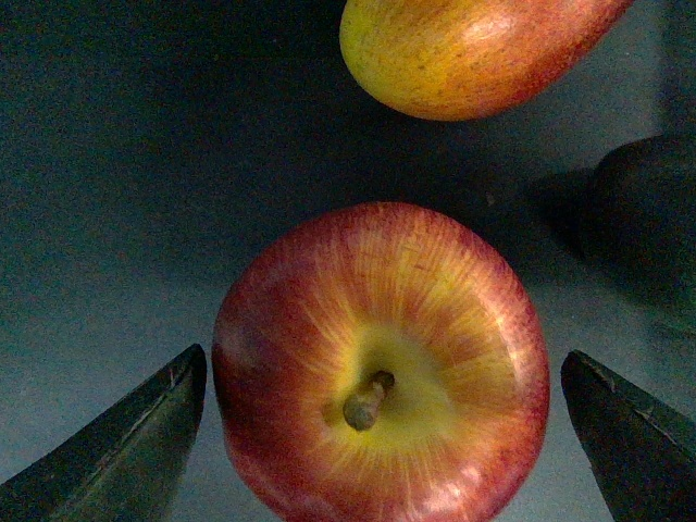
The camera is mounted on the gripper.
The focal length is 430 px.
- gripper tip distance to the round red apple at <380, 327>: 0.022 metres
